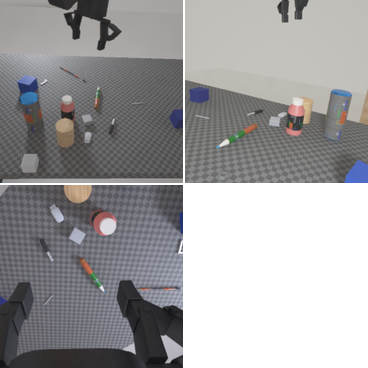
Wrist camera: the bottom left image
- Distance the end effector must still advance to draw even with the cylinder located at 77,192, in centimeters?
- 23.5 cm
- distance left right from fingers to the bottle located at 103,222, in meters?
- right: 0.056 m
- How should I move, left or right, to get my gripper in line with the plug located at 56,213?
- left
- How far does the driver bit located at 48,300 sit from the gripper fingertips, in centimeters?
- 38.5 cm
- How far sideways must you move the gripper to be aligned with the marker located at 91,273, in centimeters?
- right: 5.0 cm
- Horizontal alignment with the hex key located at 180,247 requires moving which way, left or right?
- right
